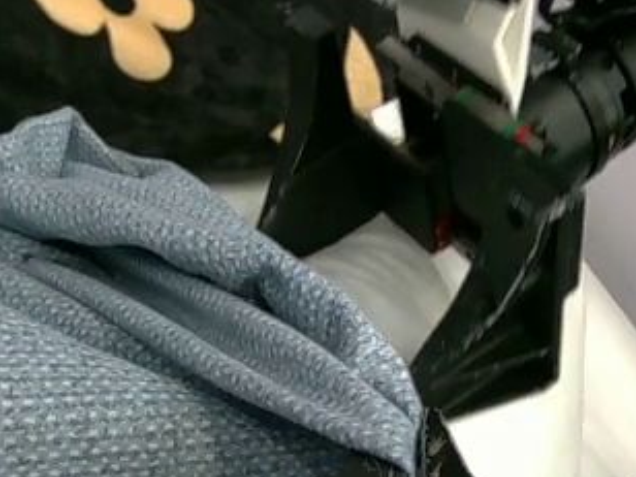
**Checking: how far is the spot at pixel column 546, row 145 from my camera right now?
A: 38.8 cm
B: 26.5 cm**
B

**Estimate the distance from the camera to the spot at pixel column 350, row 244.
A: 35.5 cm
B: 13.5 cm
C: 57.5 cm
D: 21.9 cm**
A

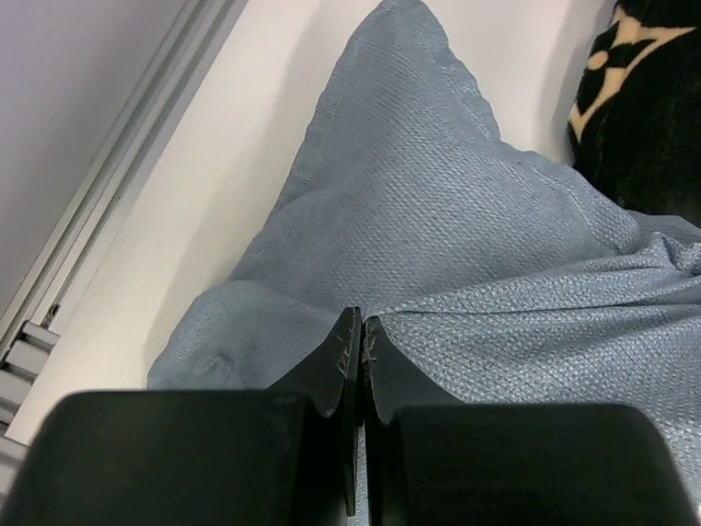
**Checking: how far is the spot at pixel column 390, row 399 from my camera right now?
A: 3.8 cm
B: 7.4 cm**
B

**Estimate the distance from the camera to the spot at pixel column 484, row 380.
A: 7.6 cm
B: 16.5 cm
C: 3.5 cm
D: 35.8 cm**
B

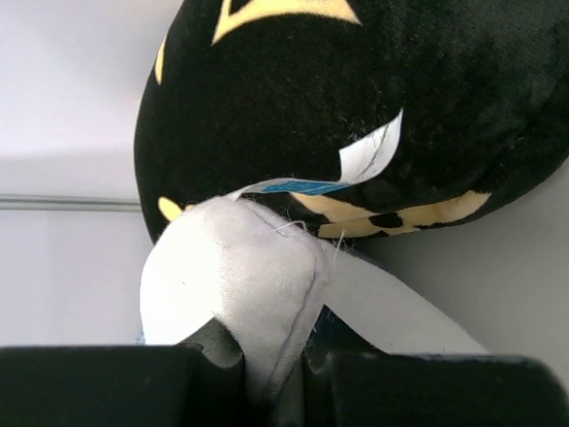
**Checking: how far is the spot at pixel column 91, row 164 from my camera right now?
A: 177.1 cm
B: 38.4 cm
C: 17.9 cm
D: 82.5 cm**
D

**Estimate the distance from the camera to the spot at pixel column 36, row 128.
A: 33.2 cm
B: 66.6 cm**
B

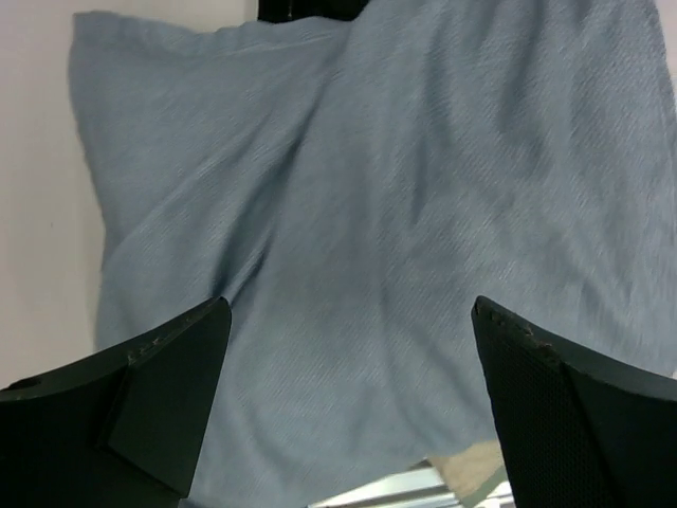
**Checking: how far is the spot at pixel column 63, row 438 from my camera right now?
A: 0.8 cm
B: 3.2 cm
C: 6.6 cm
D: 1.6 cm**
C

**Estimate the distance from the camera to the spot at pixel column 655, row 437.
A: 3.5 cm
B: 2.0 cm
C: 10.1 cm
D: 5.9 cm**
D

